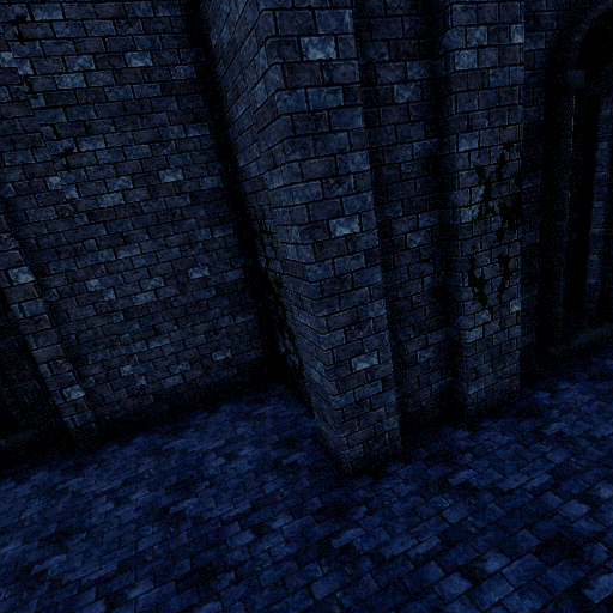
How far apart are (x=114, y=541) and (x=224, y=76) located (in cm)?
611

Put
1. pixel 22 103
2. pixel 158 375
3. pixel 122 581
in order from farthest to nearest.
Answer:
1. pixel 158 375
2. pixel 22 103
3. pixel 122 581

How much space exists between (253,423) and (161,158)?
14.4ft

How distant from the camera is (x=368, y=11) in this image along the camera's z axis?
12.7ft

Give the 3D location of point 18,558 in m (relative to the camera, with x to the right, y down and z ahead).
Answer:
(-3.34, 2.93, 4.21)

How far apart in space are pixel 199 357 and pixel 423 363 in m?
3.94

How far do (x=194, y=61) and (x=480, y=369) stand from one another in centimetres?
607

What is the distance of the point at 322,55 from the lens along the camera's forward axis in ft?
11.4

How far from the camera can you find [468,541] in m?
3.45

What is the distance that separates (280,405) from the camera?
21.3 ft

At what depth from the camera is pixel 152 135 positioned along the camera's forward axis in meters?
5.98

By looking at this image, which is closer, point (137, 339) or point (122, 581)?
point (122, 581)

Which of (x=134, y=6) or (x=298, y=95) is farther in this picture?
(x=134, y=6)

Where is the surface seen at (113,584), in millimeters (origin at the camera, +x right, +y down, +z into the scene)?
(-1959, 2826, 3663)

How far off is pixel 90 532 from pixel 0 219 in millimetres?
4324

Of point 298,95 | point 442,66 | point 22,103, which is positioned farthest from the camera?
point 22,103

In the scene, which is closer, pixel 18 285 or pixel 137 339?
pixel 18 285

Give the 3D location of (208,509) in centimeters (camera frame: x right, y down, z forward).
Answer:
(-118, 245, 443)

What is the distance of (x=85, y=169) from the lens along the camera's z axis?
5712 mm

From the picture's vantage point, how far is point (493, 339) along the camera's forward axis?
197 inches

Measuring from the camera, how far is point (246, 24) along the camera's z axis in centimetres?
362

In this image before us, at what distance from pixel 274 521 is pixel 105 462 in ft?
10.6

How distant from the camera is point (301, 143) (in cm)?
354
